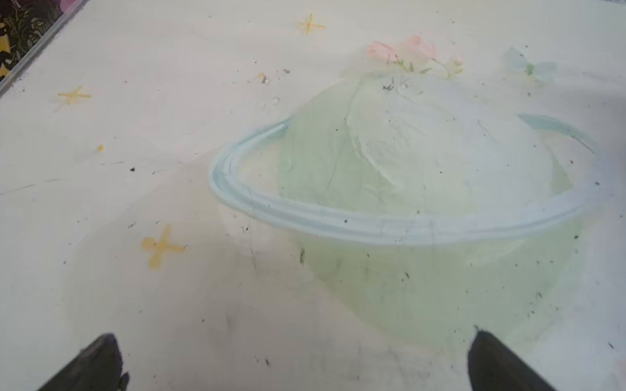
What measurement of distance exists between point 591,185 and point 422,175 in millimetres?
116

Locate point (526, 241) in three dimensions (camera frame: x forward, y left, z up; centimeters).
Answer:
(22.5, -12.9, -2.5)

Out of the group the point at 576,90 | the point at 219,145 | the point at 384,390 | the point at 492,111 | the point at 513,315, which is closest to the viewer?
the point at 384,390

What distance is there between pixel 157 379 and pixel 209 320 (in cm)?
3.2

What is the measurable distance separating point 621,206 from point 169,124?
1.010 ft

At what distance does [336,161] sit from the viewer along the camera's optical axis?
0.790ft

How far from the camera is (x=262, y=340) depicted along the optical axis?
0.18 metres

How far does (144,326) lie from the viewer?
0.598ft

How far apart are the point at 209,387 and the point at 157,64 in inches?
8.61

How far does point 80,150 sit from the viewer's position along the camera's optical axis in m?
0.23

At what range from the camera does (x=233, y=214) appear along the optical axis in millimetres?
215

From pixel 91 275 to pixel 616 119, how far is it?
38.0cm

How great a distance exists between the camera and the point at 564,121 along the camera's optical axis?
27.8cm

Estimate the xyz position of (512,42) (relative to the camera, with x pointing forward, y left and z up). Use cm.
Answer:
(32.2, -18.3, 13.3)

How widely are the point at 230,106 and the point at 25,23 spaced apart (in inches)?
9.40

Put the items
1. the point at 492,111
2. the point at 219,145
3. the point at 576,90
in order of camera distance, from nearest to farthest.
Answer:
the point at 219,145 < the point at 492,111 < the point at 576,90

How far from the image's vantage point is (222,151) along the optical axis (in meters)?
0.24

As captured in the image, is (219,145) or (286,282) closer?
(286,282)

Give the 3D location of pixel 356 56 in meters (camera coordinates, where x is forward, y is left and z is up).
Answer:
(0.295, -0.037, 0.112)

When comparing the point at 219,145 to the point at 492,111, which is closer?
the point at 219,145

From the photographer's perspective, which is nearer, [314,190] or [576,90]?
[314,190]

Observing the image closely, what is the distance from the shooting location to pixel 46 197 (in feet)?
0.68

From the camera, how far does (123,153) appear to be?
22.8 cm
